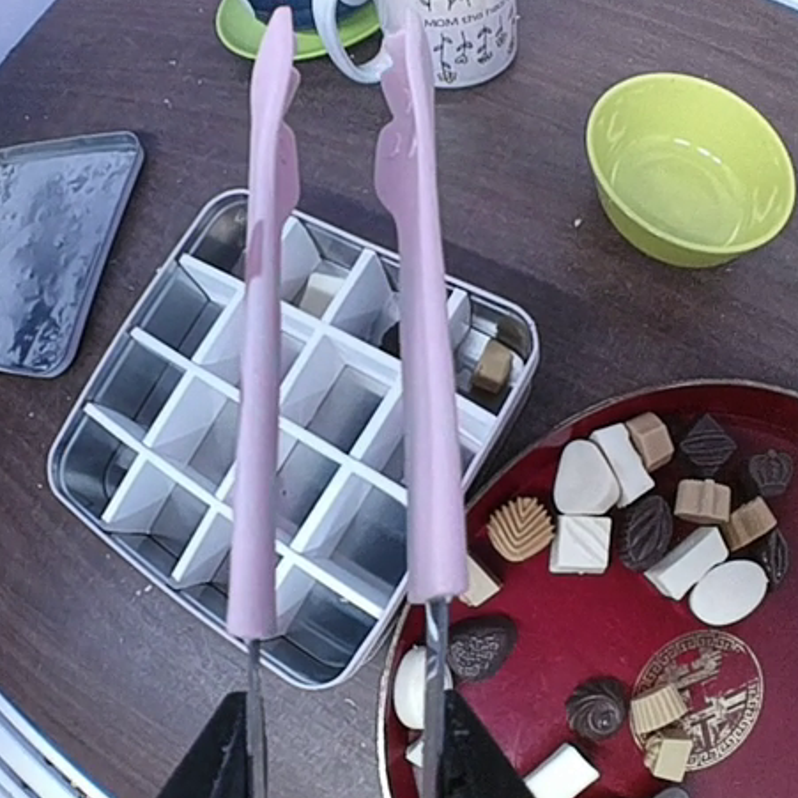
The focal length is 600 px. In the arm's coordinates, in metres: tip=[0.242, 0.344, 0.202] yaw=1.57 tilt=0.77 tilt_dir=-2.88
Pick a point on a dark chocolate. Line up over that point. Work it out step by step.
Dark chocolate: pixel (705, 445)
Going straight down, the gripper lands at: (442, 635)
Error right in the picture ≈ 0.129 m
Error up in the picture ≈ 0.076 m
Picture right, in the arm's axes = (cos(yaw), sin(yaw)) = (cos(1.57), sin(1.57)) = (0.001, 1.000)
Picture up, in the arm's axes = (-sin(yaw), cos(yaw)) = (-1.000, 0.001)
Move = error right × picture right + error up × picture up = 0.129 × (0.001, 1.000) + 0.076 × (-1.000, 0.001) = (-0.076, 0.129) m
Target = tip + move = (0.242, 0.344) + (-0.076, 0.129) = (0.166, 0.473) m
Length of the move = √((-0.076)² + 0.129²) = 0.150 m
Lined up before moving (within 0.02 m)? 0.150 ≥ 0.02, so no
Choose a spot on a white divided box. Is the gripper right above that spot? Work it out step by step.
White divided box: pixel (142, 457)
Going straight down, the gripper lands at: (442, 635)
Error right in the picture ≈ -0.130 m
Error up in the picture ≈ 0.083 m
Picture right, in the arm's axes = (cos(yaw), sin(yaw)) = (cos(1.57), sin(1.57)) = (0.001, 1.000)
Picture up, in the arm's axes = (-sin(yaw), cos(yaw)) = (-1.000, 0.001)
Move = error right × picture right + error up × picture up = -0.130 × (0.001, 1.000) + 0.083 × (-1.000, 0.001) = (-0.083, -0.130) m
Target = tip + move = (0.242, 0.344) + (-0.083, -0.130) = (0.159, 0.214) m
Length of the move = √((-0.083)² + (-0.130)²) = 0.154 m
Lined up (within 0.02 m)? 0.154 ≥ 0.02, so no
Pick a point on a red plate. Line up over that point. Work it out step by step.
Red plate: pixel (791, 713)
Going straight down, the gripper lands at: (442, 635)
Error right in the picture ≈ 0.177 m
Error up in the picture ≈ -0.061 m
Picture right, in the arm's axes = (cos(yaw), sin(yaw)) = (cos(1.57), sin(1.57)) = (0.001, 1.000)
Picture up, in the arm's axes = (-sin(yaw), cos(yaw)) = (-1.000, 0.001)
Move = error right × picture right + error up × picture up = 0.177 × (0.001, 1.000) + (-0.061) × (-1.000, 0.001) = (0.061, 0.177) m
Target = tip + move = (0.242, 0.344) + (0.061, 0.177) = (0.303, 0.521) m
Length of the move = √(0.061² + 0.177²) = 0.187 m
Lined up before moving (within 0.02 m)? 0.187 ≥ 0.02, so no
